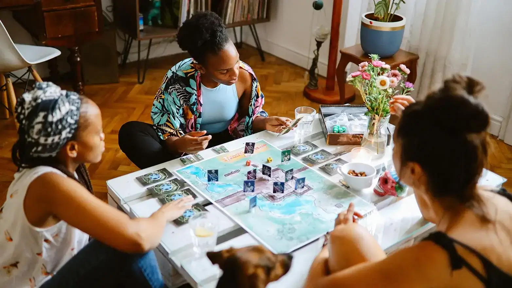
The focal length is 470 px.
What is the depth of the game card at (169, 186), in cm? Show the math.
Edge pixels: (149, 193), (185, 181)
Physical span ≈ 11.7 cm
Span in the image = √((185 - 149)² + (193 - 181)²) = 38 px
Distance from the camera = focal length × physical span / span in the image = 470 × 11.7 / 38 = 144.7 cm
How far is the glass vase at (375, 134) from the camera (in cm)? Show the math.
Edge pixels: (376, 116), (372, 159)
Physical span ≈ 15.7 cm
Span in the image = √((376 - 372)² + (159 - 116)²) = 43 px
Distance from the camera = focal length × physical span / span in the image = 470 × 15.7 / 43 = 171.6 cm
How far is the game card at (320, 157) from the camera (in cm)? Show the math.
Edge pixels: (301, 159), (335, 156)
Physical span ≈ 12.3 cm
Span in the image = √((335 - 301)² + (159 - 156)²) = 34 px
Distance from the camera = focal length × physical span / span in the image = 470 × 12.3 / 34 = 170.0 cm
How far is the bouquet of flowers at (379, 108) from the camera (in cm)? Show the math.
Edge pixels: (378, 55), (378, 158)
Physical span ≈ 36.8 cm
Span in the image = 158 - 55 = 103 px
Distance from the camera = focal length × physical span / span in the image = 470 × 36.8 / 103 = 167.9 cm
